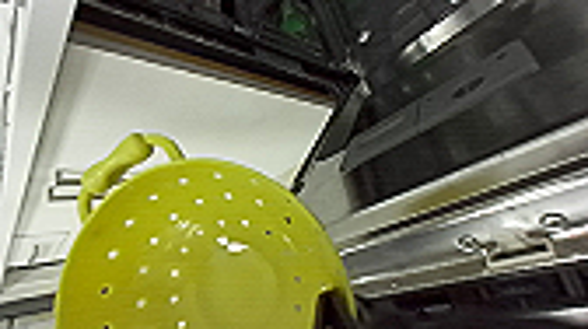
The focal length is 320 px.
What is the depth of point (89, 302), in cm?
15.8
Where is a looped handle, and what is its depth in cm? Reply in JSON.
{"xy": [134, 152], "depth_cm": 18.1}
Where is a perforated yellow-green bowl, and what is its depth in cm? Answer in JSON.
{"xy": [204, 253], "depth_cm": 18.6}
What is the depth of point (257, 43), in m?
0.608
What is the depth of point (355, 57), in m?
0.857
